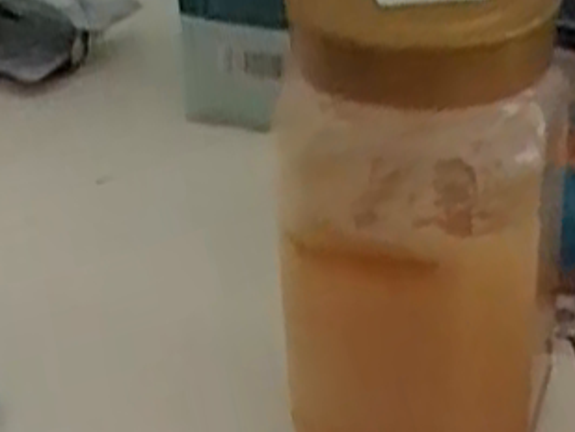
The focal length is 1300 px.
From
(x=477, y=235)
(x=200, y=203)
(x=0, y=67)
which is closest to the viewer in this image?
(x=477, y=235)

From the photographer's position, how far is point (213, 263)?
63.4 centimetres

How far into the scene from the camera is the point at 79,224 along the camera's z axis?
1.985ft

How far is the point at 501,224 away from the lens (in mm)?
348

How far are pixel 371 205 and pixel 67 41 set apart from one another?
0.35m

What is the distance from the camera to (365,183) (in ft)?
1.19

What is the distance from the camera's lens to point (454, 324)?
36.0 cm

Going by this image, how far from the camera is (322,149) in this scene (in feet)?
1.19

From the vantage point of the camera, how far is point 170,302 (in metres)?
0.65

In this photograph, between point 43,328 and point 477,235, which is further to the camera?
point 43,328

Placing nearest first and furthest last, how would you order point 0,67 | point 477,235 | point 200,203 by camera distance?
point 477,235
point 200,203
point 0,67

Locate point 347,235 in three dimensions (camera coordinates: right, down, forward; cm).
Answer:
(1.6, 0.5, 35.9)

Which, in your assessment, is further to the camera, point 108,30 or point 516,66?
point 108,30

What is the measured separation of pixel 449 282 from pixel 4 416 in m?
0.17

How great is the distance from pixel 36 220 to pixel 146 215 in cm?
5.1

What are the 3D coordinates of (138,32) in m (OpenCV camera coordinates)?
(-0.083, -0.102, 0.730)

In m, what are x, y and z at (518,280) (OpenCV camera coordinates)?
(0.065, 0.018, 0.361)

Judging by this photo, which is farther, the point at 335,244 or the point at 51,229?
the point at 51,229

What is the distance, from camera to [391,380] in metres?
0.37

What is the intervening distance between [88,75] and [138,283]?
137 millimetres

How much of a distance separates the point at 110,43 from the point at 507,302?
0.40m

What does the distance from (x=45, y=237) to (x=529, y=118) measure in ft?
1.06

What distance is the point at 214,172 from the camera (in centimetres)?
59.0
